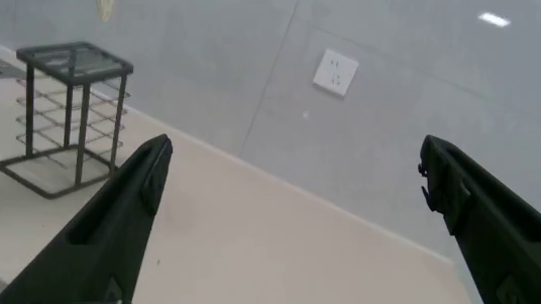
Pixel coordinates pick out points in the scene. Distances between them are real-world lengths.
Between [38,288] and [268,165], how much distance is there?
843 millimetres

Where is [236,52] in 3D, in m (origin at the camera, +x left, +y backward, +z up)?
(0.086, -0.833, 0.252)

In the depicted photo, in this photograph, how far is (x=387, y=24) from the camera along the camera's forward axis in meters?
0.720

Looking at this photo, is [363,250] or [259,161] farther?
[259,161]

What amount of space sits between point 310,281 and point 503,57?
609mm

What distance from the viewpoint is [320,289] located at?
0.502 metres

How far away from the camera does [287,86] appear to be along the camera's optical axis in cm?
82.5

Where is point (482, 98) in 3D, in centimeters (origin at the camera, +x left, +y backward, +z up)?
(-46.8, -71.3, 11.8)

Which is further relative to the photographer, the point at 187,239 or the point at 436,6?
the point at 436,6

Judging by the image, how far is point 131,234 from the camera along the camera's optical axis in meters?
0.086

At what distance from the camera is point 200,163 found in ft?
2.336

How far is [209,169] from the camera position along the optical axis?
0.702m

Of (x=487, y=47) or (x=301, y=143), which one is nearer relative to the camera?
(x=487, y=47)

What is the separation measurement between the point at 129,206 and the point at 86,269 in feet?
0.068

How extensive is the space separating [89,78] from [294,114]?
0.492 metres

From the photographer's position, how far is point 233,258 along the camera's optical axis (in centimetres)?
49.7

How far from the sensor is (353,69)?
768 mm
